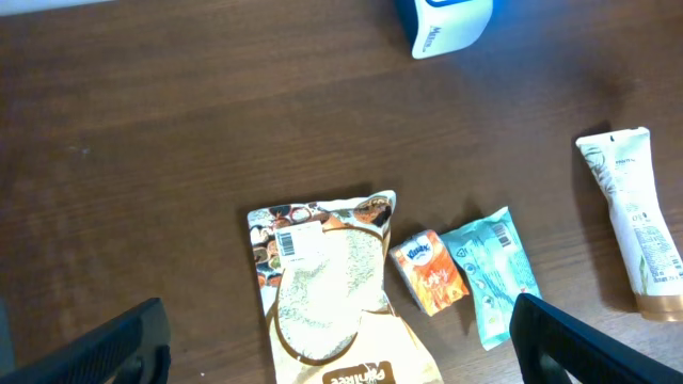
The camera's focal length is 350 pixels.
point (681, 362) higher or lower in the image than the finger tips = lower
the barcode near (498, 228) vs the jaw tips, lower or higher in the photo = higher
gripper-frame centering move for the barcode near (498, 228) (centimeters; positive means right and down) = (16.4, 12.1)
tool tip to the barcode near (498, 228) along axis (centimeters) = 23.8
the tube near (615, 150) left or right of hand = right
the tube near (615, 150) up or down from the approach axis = down
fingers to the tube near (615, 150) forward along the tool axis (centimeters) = 30.9
